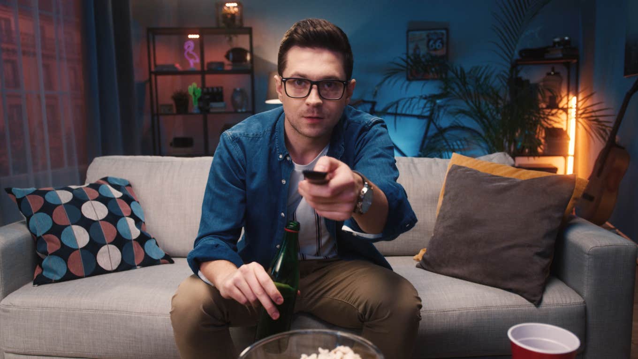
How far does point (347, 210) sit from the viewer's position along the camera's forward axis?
2.85 ft

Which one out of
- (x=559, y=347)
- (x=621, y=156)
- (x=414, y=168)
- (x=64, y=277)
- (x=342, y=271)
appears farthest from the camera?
(x=621, y=156)

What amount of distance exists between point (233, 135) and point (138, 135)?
295cm

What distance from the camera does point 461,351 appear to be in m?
1.46

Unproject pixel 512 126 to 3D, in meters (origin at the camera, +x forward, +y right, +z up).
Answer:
(3.25, 1.28, 0.35)

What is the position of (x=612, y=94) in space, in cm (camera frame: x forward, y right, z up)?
(400, 240, 70)

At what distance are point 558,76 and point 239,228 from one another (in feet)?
14.4

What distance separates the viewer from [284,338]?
596mm

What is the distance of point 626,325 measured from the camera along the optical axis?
1.48m

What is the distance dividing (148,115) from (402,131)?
251cm

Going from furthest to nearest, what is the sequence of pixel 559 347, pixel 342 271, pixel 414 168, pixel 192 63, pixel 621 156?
pixel 192 63 → pixel 621 156 → pixel 414 168 → pixel 342 271 → pixel 559 347

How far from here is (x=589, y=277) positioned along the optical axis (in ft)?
4.82

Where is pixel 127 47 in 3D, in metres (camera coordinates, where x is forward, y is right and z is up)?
(3.88, -1.51, 1.05)

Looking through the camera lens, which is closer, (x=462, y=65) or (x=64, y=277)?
(x=64, y=277)

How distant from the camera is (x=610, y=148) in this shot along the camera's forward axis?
139 inches

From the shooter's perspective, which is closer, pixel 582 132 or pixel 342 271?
pixel 342 271

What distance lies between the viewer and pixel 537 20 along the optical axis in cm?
480

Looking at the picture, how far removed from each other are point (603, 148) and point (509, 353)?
3.08 metres

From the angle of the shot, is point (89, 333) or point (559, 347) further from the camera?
point (89, 333)

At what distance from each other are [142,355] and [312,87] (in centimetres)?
94

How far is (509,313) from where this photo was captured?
146 cm

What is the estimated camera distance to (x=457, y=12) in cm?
488

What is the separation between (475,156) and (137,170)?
3831 mm
